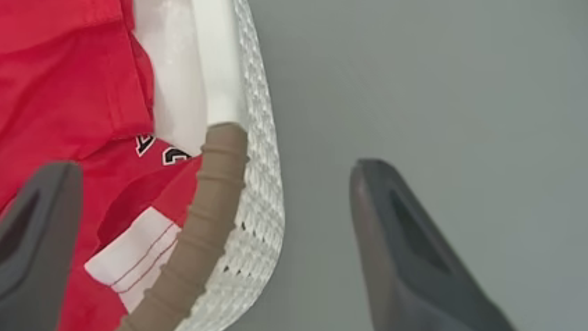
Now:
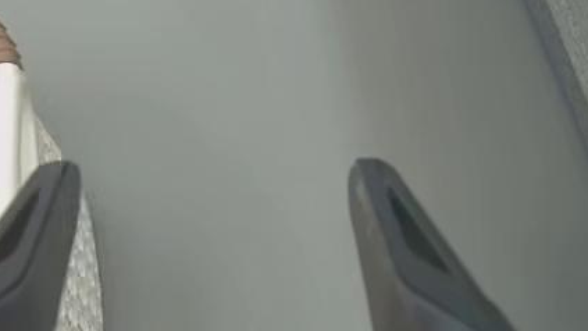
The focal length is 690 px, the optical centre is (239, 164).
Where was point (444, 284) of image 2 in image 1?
on the gripper
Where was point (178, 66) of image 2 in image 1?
out of view
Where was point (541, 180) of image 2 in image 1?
out of view
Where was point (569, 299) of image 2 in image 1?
out of view
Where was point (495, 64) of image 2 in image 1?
out of view
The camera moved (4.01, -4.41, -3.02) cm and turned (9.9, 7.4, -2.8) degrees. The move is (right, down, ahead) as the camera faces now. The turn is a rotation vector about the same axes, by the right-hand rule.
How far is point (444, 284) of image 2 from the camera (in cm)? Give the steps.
Match in image 1: it moves with the camera, so can't triangulate
Estimated depth ≈ 8.8 cm
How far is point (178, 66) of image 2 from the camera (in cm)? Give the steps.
Match in image 1: out of view, so can't triangulate
Estimated depth ≈ 41.7 cm
